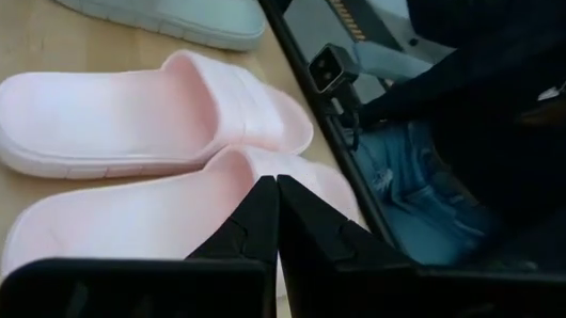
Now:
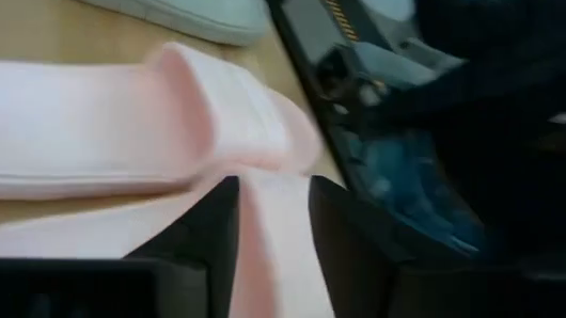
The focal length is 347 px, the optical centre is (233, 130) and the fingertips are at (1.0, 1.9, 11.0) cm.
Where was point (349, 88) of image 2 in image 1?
[340, 81]
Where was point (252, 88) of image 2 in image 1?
[253, 85]
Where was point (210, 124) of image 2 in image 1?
[216, 115]
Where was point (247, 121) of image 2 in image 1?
[246, 111]
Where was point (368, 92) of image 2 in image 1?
[357, 84]
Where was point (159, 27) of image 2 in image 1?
[171, 38]
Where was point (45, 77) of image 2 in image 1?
[83, 82]
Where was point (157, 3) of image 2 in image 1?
[168, 18]
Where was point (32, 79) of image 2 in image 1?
[74, 84]
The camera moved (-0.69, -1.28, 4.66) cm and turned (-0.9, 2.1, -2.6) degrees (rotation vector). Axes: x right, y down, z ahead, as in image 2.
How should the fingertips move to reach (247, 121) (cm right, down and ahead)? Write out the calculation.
Same point in image 1: (246, 111)
Lens distortion: small
Corrected for the turn = (246, 111) rotated by (0.9, -2.1, 2.6) degrees = (234, 106)
Shift in y = 106 − 121 = -15 px
Pixels from centre = 106 − 130 = -24 px
Depth = (focal length × move down − pixels from centre × move ahead) / shift = (347 × (-1.28) − (-24) × 4.66) / (-15) = (-444.16 − (-111.84)) / (-15) = -332.32 / (-15) = 22.2 cm
Right of the camera = (x − centre x) × depth / focal length = (247 − 233) × 22.2 / 347 = 0.9 cm
Down from the camera = (y − centre y) × depth / focal length = (121 − 130) × 22.2 / 347 = -0.6 cm
From the fingertips = (right, down, depth) − fingertips = (0.9, -0.6, 22.2) − (1.0, 1.9, 11.0) = (-0.1, -2.5, 11.2) cm
Would closing now pinch that exact spot? no
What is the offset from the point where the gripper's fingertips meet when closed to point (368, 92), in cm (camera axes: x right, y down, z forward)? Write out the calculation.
Same point in image 1: (357, 84)
Lens distortion: small
Corrected for the turn = (357, 84) rotated by (0.9, -2.1, 2.6) degrees = (345, 84)
Shift in x = 345 − 368 = -23 px
Pixels from centre = 345 − 233 = 112 px
Depth = (focal length × move right − pixels from centre × move ahead) / shift = (347 × (-0.69) − 112 × 4.66) / (-23) = (-239.43 − 521.92) / (-23) = -761.35 / (-23) = 33.1 cm
Right of the camera = (x − centre x) × depth / focal length = (368 − 233) × 33.1 / 347 = 12.9 cm
Down from the camera = (y − centre y) × depth / focal length = (92 − 130) × 33.1 / 347 = -3.6 cm
From the fingertips = (right, down, depth) − fingertips = (12.9, -3.6, 33.1) − (1.0, 1.9, 11.0) = (11.9, -5.5, 22.1) cm
Would closing now pinch that exact spot? no
